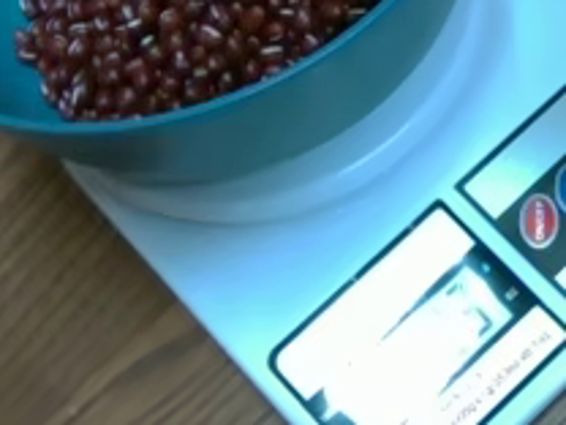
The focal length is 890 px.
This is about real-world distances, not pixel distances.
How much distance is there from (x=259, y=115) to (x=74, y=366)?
0.423 ft

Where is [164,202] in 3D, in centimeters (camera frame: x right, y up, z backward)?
(-3.1, 0.2, -26.1)

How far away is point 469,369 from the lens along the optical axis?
0.773 feet

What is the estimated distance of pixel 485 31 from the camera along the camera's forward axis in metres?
0.264

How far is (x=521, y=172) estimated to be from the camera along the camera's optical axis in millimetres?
250

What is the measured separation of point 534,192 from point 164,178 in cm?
10.1

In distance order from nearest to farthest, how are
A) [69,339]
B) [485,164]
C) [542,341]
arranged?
1. [542,341]
2. [485,164]
3. [69,339]

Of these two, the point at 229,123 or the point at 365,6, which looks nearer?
the point at 229,123

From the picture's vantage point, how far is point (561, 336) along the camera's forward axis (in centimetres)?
23.3

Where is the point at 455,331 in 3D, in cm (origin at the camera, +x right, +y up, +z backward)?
(4.8, -3.3, -24.0)

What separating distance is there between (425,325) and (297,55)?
0.264ft

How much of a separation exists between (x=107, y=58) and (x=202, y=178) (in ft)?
0.178

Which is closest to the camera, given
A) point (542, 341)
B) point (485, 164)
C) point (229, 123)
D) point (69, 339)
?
point (229, 123)

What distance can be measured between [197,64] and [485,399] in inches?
4.70

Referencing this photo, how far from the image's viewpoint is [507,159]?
9.95 inches

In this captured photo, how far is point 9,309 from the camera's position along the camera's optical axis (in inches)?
11.96

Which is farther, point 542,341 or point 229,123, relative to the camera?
point 542,341

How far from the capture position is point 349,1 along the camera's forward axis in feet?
0.812

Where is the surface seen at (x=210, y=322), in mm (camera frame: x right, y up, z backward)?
(-19, -32, -259)

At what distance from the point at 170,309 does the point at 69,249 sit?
4.2 cm

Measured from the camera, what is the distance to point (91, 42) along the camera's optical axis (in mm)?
270

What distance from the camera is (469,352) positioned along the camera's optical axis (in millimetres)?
237
